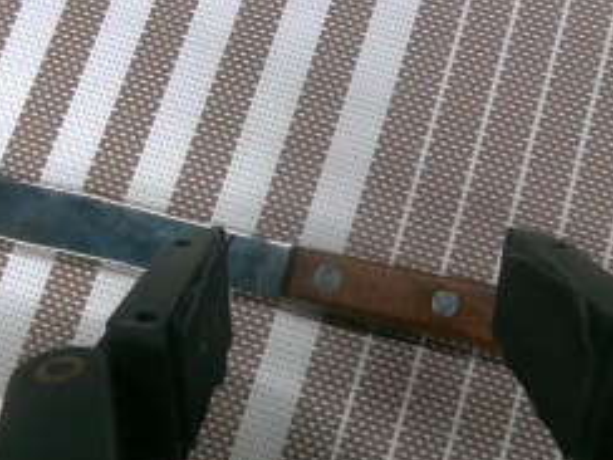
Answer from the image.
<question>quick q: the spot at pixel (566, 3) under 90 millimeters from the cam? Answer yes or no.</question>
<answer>No</answer>
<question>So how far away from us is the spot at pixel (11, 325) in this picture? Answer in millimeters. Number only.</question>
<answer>133</answer>
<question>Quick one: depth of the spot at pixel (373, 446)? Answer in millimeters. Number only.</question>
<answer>126</answer>
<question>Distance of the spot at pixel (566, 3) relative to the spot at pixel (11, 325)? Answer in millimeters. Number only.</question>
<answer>163</answer>
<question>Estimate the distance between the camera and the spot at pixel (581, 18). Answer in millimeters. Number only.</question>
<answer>143</answer>
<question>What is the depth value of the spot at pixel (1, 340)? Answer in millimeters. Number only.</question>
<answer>132</answer>
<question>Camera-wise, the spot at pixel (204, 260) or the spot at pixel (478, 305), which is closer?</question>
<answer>spot at pixel (204, 260)</answer>
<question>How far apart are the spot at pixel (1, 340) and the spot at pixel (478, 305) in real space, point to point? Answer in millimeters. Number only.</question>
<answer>113</answer>
